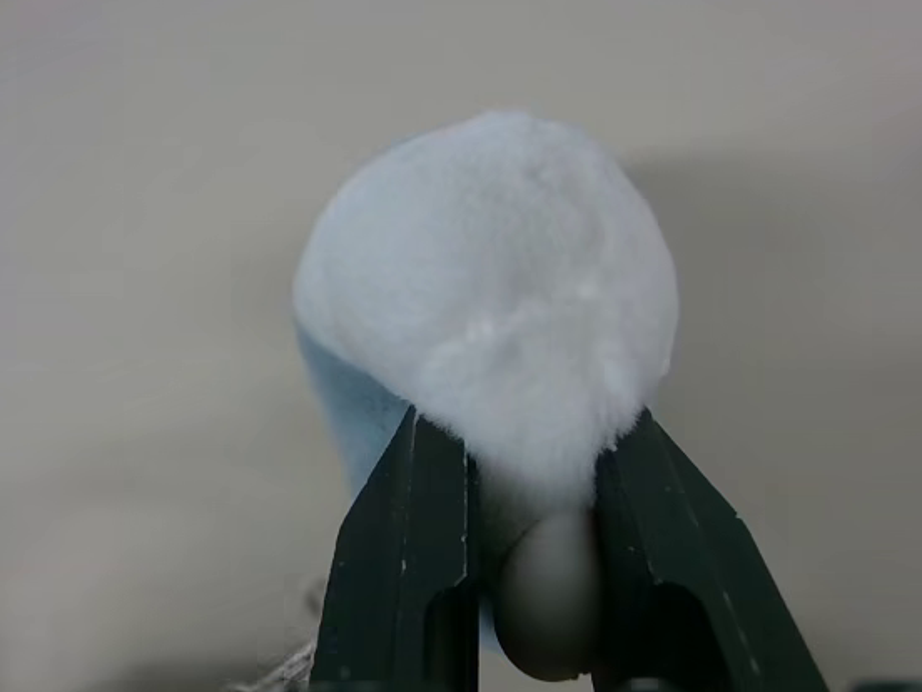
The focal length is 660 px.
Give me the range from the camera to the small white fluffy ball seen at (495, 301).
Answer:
0.072 metres
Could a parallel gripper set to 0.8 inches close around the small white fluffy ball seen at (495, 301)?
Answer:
No
